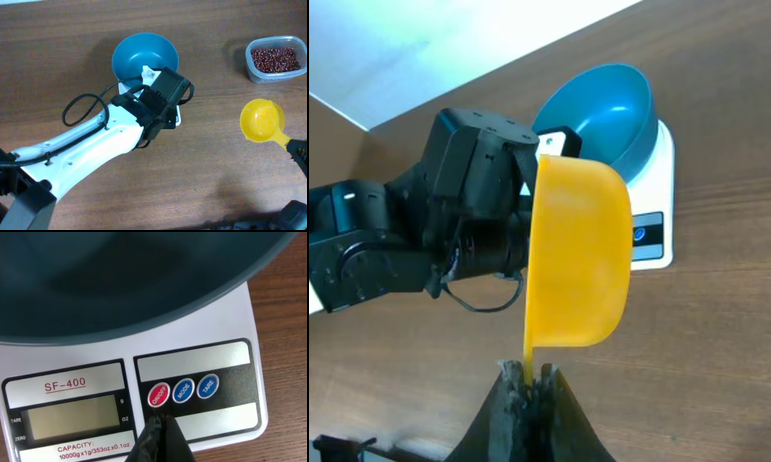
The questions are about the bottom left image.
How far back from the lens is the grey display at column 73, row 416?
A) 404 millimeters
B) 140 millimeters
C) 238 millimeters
B) 140 millimeters
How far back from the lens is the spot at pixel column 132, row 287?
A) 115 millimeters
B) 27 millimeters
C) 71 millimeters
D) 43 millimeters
A) 115 millimeters
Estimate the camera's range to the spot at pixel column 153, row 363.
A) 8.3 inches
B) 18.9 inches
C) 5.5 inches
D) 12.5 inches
C) 5.5 inches
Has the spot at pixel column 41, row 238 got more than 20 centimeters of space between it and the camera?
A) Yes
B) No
B) No
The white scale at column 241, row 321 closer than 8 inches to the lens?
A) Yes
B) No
A) Yes
